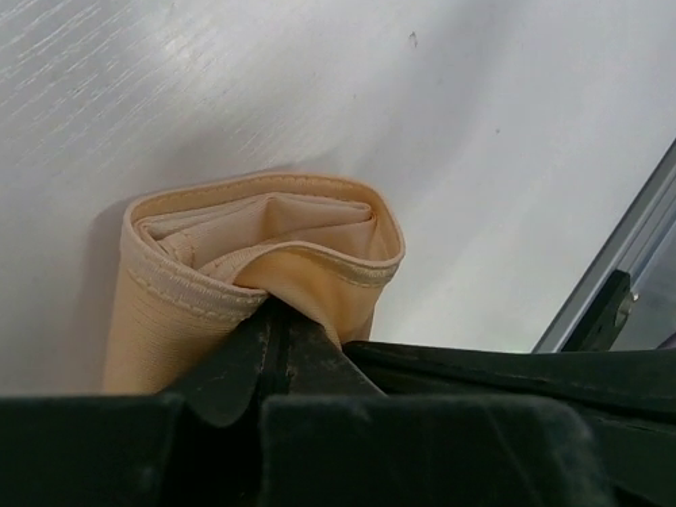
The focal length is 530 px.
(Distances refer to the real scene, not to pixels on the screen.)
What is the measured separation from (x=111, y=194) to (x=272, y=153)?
0.146 feet

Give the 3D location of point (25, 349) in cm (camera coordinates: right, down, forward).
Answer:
(-6.7, 2.1, 11.0)

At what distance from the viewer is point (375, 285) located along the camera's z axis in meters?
0.129

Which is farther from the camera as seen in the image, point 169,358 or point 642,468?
point 169,358

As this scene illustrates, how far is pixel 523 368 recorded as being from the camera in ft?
0.366

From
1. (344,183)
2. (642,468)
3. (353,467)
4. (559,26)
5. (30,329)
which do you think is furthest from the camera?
(559,26)

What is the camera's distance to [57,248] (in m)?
0.107

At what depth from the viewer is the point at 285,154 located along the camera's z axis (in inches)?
5.62

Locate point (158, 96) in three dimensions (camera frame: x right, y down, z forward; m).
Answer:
(-0.039, -0.034, 0.112)

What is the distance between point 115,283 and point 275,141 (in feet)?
0.177

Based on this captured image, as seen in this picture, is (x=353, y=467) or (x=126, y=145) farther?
(x=126, y=145)

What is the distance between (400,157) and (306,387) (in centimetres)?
11.4

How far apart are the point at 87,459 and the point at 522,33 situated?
0.719ft

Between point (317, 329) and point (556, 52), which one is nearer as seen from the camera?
point (317, 329)

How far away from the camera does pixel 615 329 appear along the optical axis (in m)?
0.432

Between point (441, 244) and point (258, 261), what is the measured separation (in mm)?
118

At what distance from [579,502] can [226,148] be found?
0.113m

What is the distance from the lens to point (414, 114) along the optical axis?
0.176m

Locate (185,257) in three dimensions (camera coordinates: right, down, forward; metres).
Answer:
(-0.033, 0.001, 0.113)

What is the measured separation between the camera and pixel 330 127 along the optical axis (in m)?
0.151

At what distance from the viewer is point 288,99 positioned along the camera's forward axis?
0.137 metres

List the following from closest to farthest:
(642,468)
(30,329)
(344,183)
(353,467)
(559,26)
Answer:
(353,467)
(642,468)
(30,329)
(344,183)
(559,26)

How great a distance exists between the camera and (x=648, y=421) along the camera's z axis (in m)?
0.094
